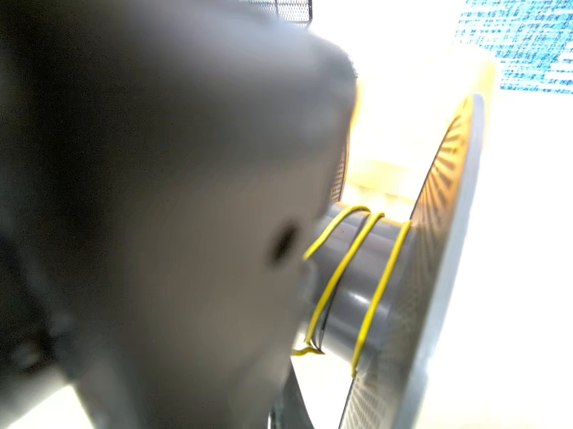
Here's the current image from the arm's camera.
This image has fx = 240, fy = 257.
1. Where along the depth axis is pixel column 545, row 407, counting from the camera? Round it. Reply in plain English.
21 cm.
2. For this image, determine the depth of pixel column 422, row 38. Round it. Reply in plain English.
It's roughly 43 cm from the lens.
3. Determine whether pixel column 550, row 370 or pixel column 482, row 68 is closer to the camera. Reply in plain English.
It's pixel column 550, row 370.
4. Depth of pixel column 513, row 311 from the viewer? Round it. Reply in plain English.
24 cm.
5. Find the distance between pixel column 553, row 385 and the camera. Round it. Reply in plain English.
I'd estimate 21 cm.
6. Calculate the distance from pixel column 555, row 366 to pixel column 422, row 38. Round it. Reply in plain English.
My estimate is 45 cm.
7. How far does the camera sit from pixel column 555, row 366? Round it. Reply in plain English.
I'd say 22 cm.
